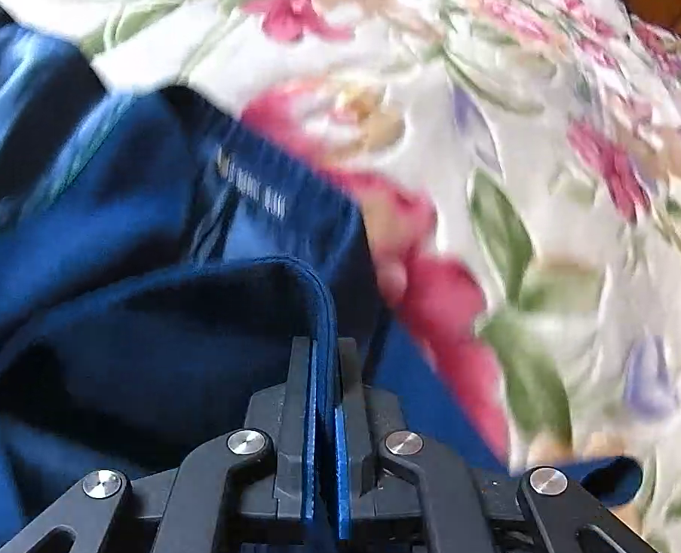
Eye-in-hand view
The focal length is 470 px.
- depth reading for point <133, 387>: 6.6 in.
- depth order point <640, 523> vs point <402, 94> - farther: Point <402, 94>.
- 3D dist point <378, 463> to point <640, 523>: 13.8 in.
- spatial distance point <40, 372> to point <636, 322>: 18.2 in.
